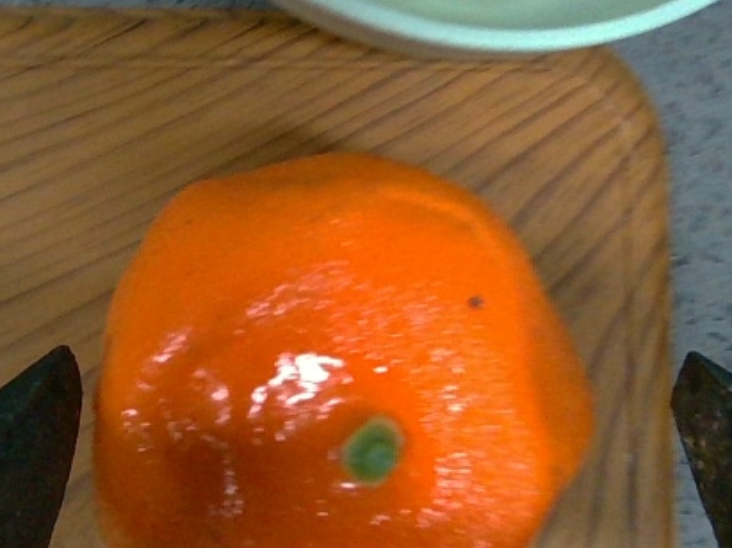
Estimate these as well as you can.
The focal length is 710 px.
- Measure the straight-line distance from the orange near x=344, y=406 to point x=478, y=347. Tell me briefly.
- Approximately 1.7 centimetres.
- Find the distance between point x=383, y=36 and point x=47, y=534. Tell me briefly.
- About 8.4 centimetres.
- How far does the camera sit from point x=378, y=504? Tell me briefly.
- About 8.3 centimetres.
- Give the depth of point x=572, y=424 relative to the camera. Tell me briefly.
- The depth is 9.4 centimetres.
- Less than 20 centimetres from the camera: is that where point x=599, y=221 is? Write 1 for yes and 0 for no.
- 1
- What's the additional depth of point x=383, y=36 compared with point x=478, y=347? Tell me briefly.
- Point x=383, y=36 sits 2.0 centimetres further back.
